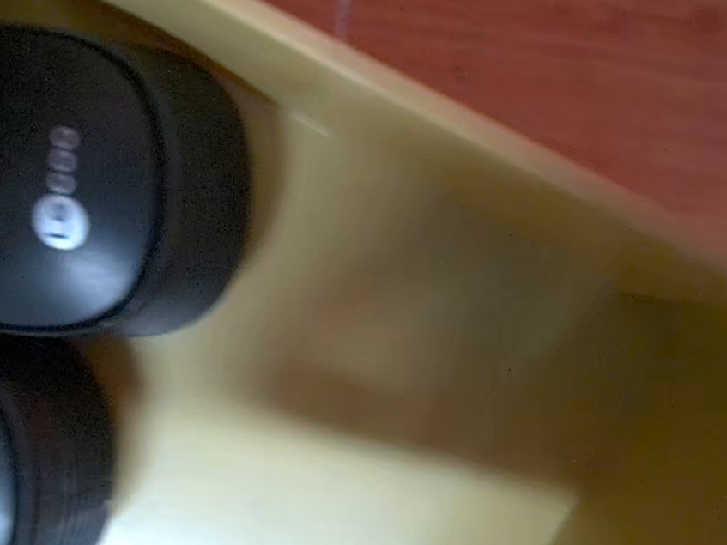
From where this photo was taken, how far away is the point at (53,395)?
11.6 centimeters
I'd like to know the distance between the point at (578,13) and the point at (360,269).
6.8 centimeters
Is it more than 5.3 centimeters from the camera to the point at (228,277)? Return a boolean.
true
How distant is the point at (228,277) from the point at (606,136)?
8.6 centimeters
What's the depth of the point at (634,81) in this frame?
13.7 centimeters
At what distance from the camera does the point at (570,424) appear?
13.9 centimeters
